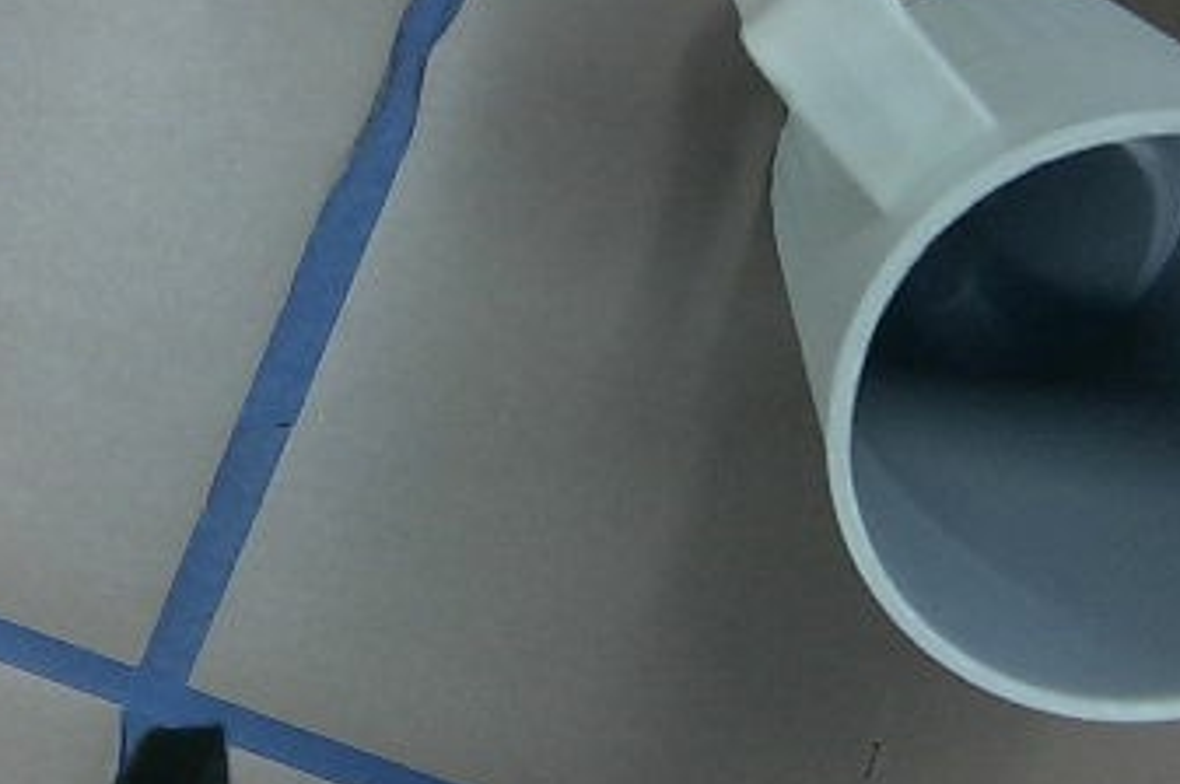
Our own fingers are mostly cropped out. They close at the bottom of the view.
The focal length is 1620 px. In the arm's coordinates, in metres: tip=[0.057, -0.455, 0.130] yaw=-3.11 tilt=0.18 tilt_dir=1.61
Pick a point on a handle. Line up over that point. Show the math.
Handle: pixel (831, 36)
Spot straight below the gripper: (656, 271)
Gap right in the image: about 0.020 m
Gap up in the image: about 0.060 m
Image right, in the arm's axes = (cos(yaw), sin(yaw)) = (cos(-3.11), sin(-3.11)) = (-1.000, -0.032)
Image up, in the arm's axes = (-sin(yaw), cos(yaw)) = (0.032, -1.000)
Move = gap right * image right + gap up * image up = 0.020 * (-1.000, -0.032) + 0.060 * (0.032, -1.000) = (-0.018, -0.061) m
Target = tip + move = (0.057, -0.455) + (-0.018, -0.061) = (0.039, -0.516) m
Length of the move = sqrt((-0.018)^2 + (-0.061)^2) = 0.064 m
Lined up to begin with (within 0.02 m)? 0.064 >= 0.02, so no
